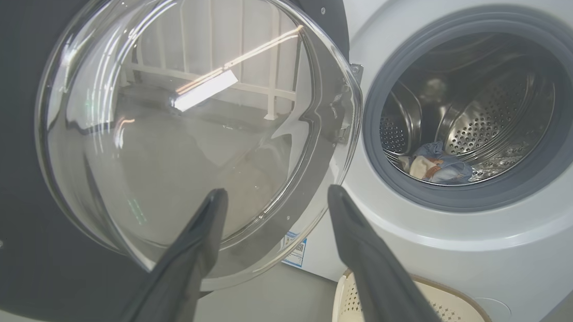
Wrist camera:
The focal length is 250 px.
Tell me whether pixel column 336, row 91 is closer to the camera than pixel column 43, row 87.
no
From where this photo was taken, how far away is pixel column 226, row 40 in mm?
~194 mm
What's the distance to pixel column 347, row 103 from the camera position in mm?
~282 mm
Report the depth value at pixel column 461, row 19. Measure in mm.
~336 mm
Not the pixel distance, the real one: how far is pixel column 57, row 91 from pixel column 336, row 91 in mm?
~240 mm
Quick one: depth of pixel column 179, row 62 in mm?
~179 mm
